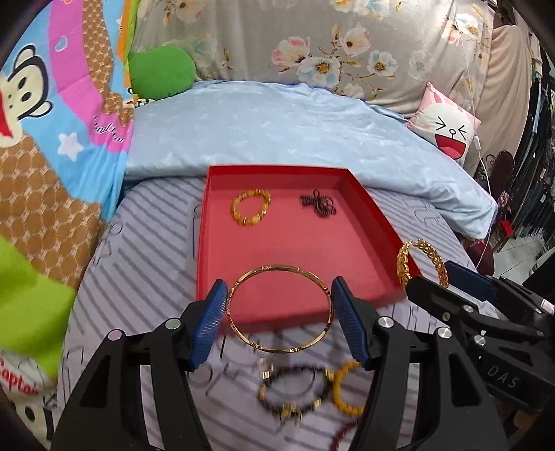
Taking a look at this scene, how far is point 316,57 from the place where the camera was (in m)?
0.782

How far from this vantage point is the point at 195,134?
1.345 ft

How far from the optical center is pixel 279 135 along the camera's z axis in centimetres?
45.3

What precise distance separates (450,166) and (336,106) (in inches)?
21.68

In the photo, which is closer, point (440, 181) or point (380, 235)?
point (380, 235)

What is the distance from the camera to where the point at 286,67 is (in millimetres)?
829

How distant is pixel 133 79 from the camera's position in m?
0.528

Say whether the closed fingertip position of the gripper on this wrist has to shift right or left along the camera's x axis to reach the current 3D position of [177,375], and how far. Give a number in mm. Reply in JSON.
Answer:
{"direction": "left", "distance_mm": 30}

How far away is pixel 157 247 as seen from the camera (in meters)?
0.246

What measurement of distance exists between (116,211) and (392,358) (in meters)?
0.395

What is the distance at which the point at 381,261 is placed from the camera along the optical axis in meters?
0.273

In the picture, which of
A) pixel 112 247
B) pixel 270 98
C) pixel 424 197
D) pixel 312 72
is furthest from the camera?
pixel 312 72

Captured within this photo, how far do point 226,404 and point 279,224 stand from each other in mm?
238

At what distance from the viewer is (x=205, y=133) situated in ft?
1.364

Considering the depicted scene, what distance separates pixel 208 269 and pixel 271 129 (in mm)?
373

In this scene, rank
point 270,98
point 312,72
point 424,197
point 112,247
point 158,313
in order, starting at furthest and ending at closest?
1. point 312,72
2. point 270,98
3. point 424,197
4. point 112,247
5. point 158,313

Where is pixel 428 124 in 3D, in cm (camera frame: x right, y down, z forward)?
(75.4, -50.5, 77.9)

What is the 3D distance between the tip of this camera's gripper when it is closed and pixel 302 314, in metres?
0.056

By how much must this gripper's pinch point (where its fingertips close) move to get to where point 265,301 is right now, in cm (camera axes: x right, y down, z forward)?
(-1.3, 4.7, 8.7)

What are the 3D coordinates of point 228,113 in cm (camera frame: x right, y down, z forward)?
(-13.7, -31.0, 52.5)

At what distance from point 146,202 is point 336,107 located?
2.691 feet

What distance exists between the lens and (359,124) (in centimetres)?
66.3

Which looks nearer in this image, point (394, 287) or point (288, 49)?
point (394, 287)

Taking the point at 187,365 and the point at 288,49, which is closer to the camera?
the point at 187,365

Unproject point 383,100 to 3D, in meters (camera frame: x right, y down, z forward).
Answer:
(0.587, -0.698, 0.933)

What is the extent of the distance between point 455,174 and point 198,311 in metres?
0.901

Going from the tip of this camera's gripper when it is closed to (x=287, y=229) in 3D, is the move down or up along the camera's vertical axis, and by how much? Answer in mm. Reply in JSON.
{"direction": "up", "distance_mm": 29}
